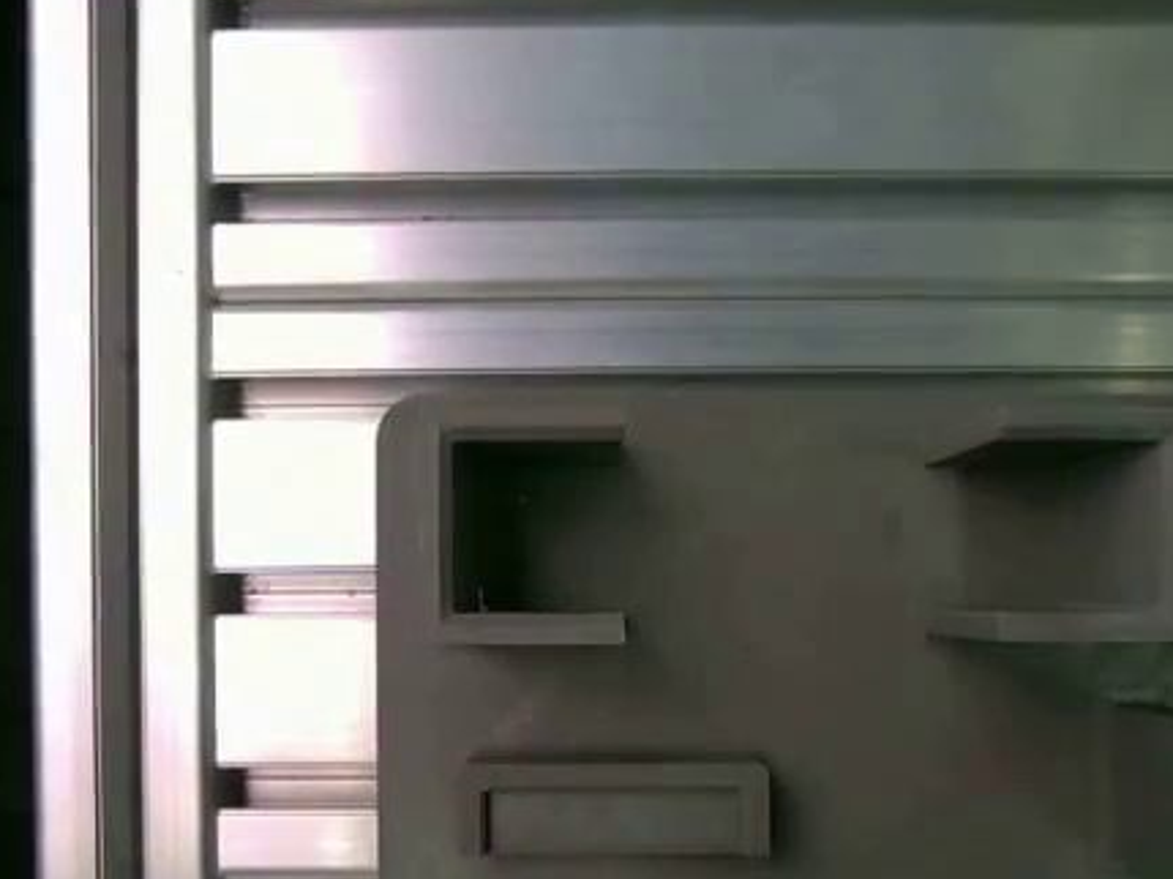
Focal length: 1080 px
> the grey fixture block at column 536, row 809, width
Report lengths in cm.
1.8 cm
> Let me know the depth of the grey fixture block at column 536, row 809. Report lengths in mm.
205 mm
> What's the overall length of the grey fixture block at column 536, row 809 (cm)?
5.6 cm
